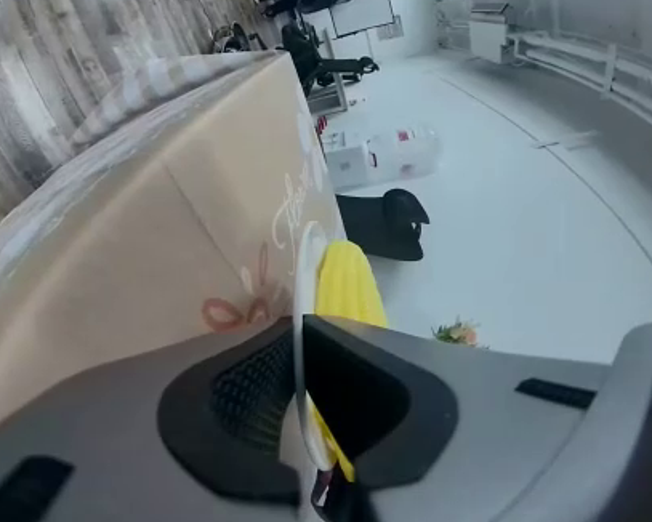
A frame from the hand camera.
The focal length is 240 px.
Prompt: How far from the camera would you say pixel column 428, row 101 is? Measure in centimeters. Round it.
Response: 193 cm

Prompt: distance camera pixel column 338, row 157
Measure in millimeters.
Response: 1283 mm

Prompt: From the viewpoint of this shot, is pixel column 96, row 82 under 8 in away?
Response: nope

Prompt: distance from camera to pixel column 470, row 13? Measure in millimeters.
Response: 1786 mm

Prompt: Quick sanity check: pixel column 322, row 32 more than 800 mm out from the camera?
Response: yep

